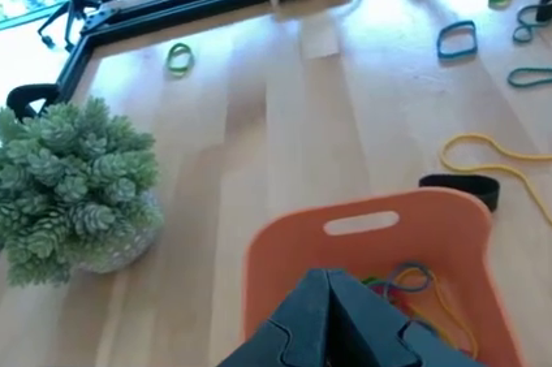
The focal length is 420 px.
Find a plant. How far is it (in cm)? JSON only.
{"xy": [52, 203], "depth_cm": 28.8}
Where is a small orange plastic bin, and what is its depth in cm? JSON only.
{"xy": [436, 236], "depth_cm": 27.5}
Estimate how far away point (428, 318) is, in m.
0.282
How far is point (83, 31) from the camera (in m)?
0.693
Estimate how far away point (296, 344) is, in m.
0.066
